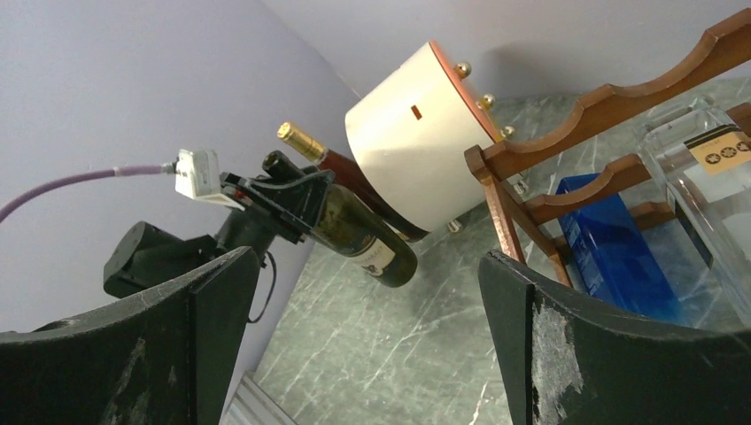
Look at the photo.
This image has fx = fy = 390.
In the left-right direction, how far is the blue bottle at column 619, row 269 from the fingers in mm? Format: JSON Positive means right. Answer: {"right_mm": 259}
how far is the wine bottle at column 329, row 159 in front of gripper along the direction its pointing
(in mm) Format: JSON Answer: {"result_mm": 339}
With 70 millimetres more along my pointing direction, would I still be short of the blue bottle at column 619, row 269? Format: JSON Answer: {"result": true}
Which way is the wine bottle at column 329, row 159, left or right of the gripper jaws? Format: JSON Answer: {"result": "left"}
